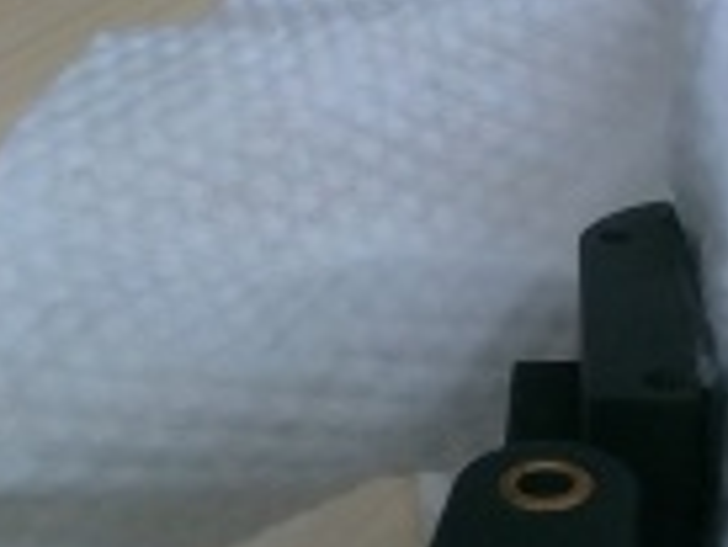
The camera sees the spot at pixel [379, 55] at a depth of 6 inches.
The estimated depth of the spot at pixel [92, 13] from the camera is 11 inches.
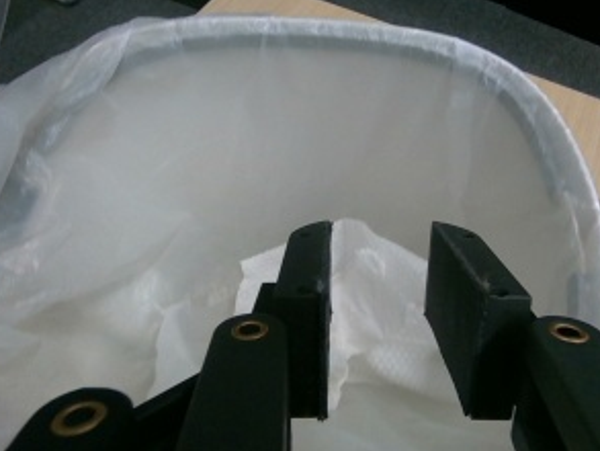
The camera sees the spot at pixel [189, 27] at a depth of 7 inches.
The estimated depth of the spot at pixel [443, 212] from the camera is 9 inches.
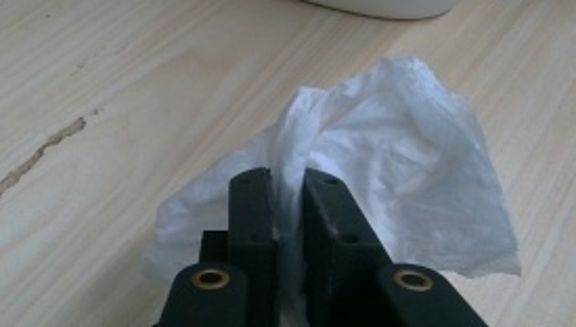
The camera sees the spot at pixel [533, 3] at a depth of 11 inches.
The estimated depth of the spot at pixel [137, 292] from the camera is 6 inches.
